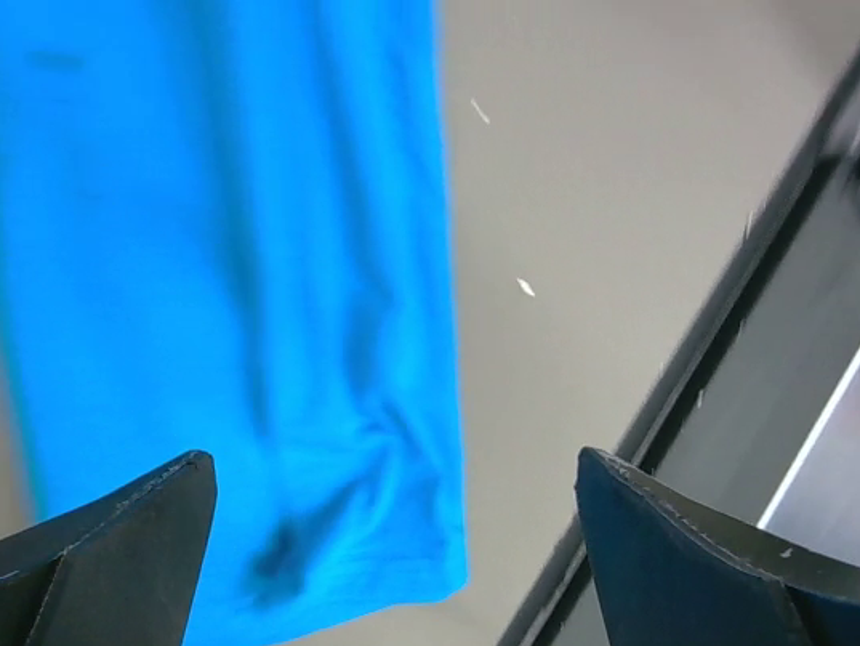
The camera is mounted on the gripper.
Question: Where is the blue cloth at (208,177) left-right relative to the gripper fingers, and how far?
Answer: Left 7.3 centimetres.

Question: Estimate the camera's range to the blue cloth.
Answer: 24.5 centimetres.

